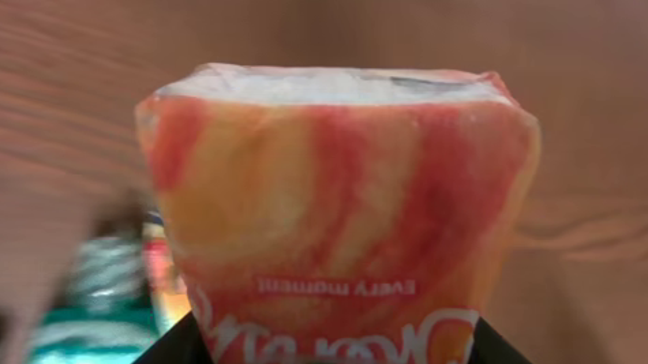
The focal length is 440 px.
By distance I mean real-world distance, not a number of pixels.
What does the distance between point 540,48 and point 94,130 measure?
0.352m

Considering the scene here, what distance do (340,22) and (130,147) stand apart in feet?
0.548

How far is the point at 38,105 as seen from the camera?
10.10 inches

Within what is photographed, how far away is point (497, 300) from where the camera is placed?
348mm

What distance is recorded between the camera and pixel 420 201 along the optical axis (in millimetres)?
61

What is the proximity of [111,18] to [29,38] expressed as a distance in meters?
0.047

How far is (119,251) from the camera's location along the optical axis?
0.245m

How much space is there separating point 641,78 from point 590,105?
2.98 inches

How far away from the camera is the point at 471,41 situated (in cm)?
35.0

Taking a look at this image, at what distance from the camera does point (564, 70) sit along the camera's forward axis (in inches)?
14.94

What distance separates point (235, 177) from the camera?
0.205 feet

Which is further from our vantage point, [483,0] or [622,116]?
[622,116]

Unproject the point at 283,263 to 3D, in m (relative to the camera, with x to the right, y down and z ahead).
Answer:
(-0.006, 0.012, 0.064)

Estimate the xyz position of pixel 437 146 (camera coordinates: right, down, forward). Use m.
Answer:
(0.015, -0.005, 0.060)

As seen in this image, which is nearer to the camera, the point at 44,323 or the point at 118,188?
the point at 44,323

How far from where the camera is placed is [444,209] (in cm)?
6.1

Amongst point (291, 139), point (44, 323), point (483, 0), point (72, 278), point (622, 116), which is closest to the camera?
point (291, 139)

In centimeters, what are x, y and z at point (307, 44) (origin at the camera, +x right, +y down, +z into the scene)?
(-1.1, -9.7, 30.7)

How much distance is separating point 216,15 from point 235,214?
0.852ft

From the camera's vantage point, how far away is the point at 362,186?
6.1cm

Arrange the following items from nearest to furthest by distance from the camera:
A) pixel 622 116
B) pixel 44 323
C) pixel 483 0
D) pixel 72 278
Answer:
pixel 44 323 < pixel 72 278 < pixel 483 0 < pixel 622 116

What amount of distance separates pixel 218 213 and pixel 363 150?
0.022 meters

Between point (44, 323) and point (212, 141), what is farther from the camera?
point (44, 323)
